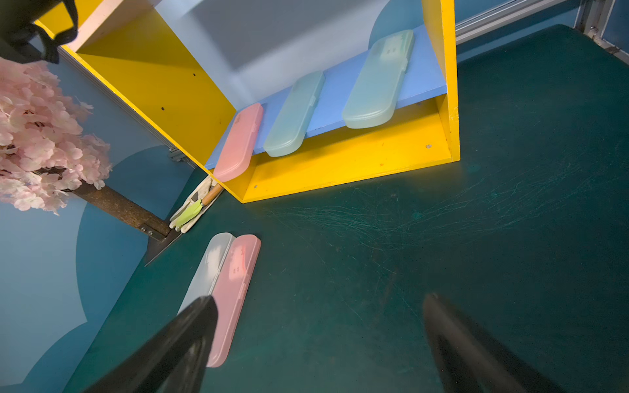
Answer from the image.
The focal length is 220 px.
Q1. Which of point x=314, y=306 and point x=82, y=272 is at the front, depth-wise?
A1. Point x=314, y=306

Q2. Does point x=296, y=290 lie beyond 91 centimetres of the camera?
A2. No

Q3. I'd like the distance from the camera to point x=543, y=71. Measure in centimetres.
A3. 41.3 centimetres

